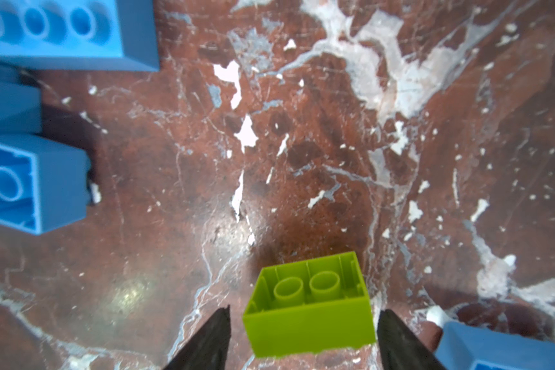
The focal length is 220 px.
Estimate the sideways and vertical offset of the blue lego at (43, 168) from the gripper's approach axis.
9.8 cm to the left; 5.8 cm up

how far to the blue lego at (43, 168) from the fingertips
11.6 cm

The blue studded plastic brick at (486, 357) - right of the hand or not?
Yes

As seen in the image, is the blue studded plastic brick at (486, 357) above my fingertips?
No

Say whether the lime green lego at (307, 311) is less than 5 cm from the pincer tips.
Yes

